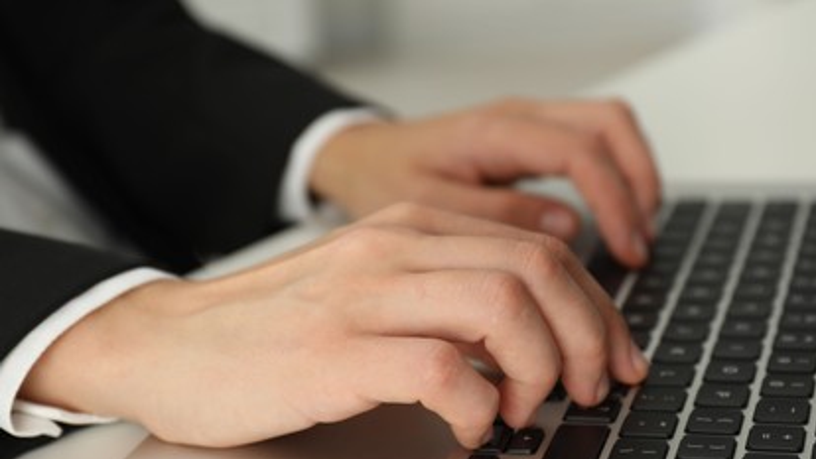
Determine whether the laptop keyboard @ (724,361) or the white shirt cuff @ (306,154) is closer to the camera.
[a] the laptop keyboard
[b] the white shirt cuff
Answer: [a] the laptop keyboard
